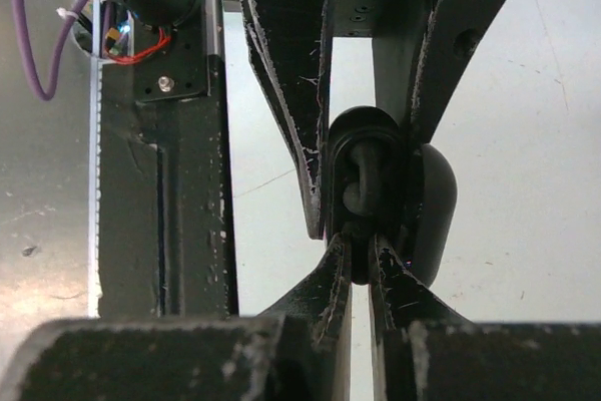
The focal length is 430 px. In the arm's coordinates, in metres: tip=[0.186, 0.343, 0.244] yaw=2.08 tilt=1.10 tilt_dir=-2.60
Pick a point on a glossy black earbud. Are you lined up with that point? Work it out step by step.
Glossy black earbud: at (362, 178)
Spot straight below the gripper: (377, 268)
Gap right in the image ≈ 0.001 m
Gap up in the image ≈ 0.017 m
Image right, in the arm's axes = (cos(yaw), sin(yaw)) = (cos(2.08), sin(2.08)) = (-0.487, 0.873)
Image up, in the arm's axes = (-sin(yaw), cos(yaw)) = (-0.873, -0.487)
Move = gap right × image right + gap up × image up = 0.001 × (-0.487, 0.873) + 0.017 × (-0.873, -0.487) = (-0.015, -0.007) m
Goal = tip + move = (0.186, 0.343) + (-0.015, -0.007) = (0.171, 0.336) m
Length of the move = √((-0.015)² + (-0.007)²) = 0.017 m
Lined up (within 0.02 m)? 0.017 < 0.02, so yes
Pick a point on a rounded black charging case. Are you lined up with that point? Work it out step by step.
Rounded black charging case: at (351, 130)
Spot straight below the gripper: (377, 268)
Gap right in the image ≈ -0.002 m
Gap up in the image ≈ 0.030 m
Image right, in the arm's axes = (cos(yaw), sin(yaw)) = (cos(2.08), sin(2.08)) = (-0.487, 0.873)
Image up, in the arm's axes = (-sin(yaw), cos(yaw)) = (-0.873, -0.487)
Move = gap right × image right + gap up × image up = -0.002 × (-0.487, 0.873) + 0.030 × (-0.873, -0.487) = (-0.025, -0.016) m
Goal = tip + move = (0.186, 0.343) + (-0.025, -0.016) = (0.161, 0.327) m
Length of the move = √((-0.025)² + (-0.016)²) = 0.030 m
Lined up (within 0.02 m)? 0.030 ≥ 0.02, so no
